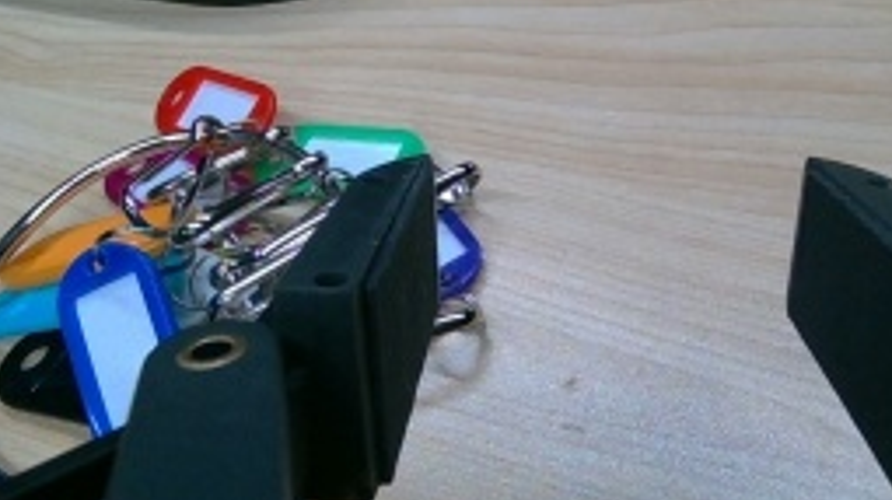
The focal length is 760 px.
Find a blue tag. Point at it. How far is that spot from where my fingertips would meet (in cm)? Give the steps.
Where the fingertips would meet: pixel (615, 232), depth ≈ 11.2 cm
Blue tag: pixel (117, 312), depth ≈ 14.1 cm
Ahead = object depth − fingertip depth = 14.1 − 11.2 = 2.9 cm
Right of the fingertips ≈ -9.0 cm
Down from the fingertips ≈ 1.7 cm
Straight-line distance = √(ahead² + right² + down²) = √(2.9² + (-9.0)² + 1.7²) = 9.6 cm
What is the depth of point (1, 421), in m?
0.15
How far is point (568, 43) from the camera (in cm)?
22.1
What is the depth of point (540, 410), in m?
0.14
